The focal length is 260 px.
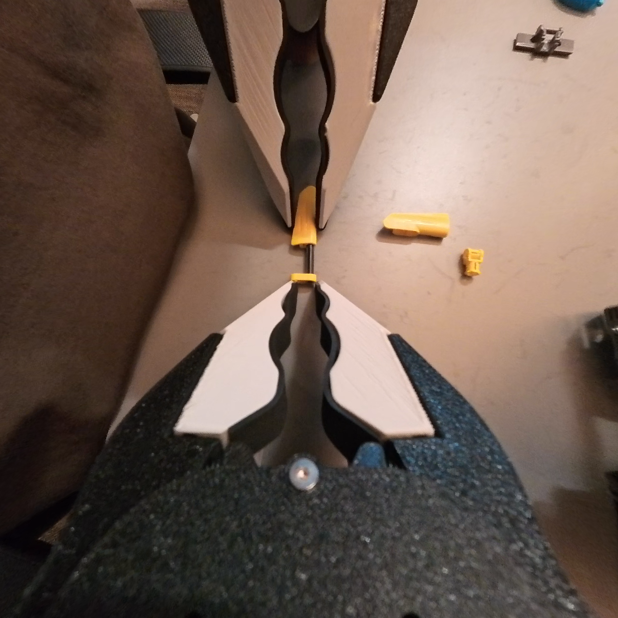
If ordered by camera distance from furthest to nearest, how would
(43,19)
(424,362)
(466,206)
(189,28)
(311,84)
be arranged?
(189,28)
(311,84)
(466,206)
(43,19)
(424,362)

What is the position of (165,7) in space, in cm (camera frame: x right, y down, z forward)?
(-61.9, -130.2, 112.0)

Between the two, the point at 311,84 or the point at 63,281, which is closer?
the point at 63,281

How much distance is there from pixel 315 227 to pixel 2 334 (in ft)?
0.499

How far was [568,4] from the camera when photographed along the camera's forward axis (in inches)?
7.52

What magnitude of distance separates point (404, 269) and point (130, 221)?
157 millimetres

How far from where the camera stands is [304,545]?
0.141 ft

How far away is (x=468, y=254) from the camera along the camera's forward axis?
149 mm

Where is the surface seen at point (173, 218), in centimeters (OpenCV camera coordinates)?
(-8.3, -5.6, 16.0)

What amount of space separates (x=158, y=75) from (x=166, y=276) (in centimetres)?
11.7

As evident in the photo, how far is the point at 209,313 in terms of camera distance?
155 millimetres

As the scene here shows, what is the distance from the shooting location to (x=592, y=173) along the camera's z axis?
16.3 cm

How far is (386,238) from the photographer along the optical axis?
6.32 inches

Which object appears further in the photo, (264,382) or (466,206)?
(466,206)

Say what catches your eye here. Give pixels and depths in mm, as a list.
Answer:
- axle (309,260): 155 mm
- small yellow connector (472,261): 148 mm
- wedge (304,217): 158 mm

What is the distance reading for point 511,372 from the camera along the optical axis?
14.1 centimetres

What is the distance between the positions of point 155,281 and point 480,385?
0.194m

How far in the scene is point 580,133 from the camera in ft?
0.556
